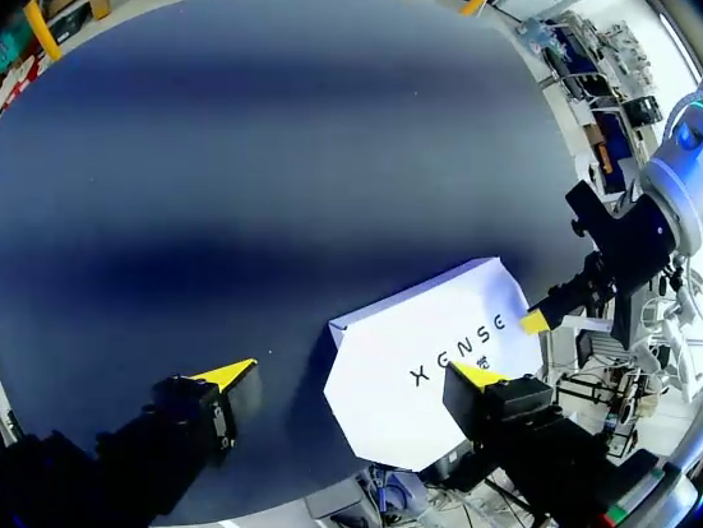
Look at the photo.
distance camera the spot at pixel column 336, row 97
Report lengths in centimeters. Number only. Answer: 26.0
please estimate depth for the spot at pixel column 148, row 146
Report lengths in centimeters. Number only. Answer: 19.2
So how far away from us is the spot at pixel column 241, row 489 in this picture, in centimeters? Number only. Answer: 20.0
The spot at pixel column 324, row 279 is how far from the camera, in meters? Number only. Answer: 0.247
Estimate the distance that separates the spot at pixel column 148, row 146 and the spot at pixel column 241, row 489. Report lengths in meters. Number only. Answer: 0.373
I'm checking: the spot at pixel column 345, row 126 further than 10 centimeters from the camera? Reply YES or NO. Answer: YES
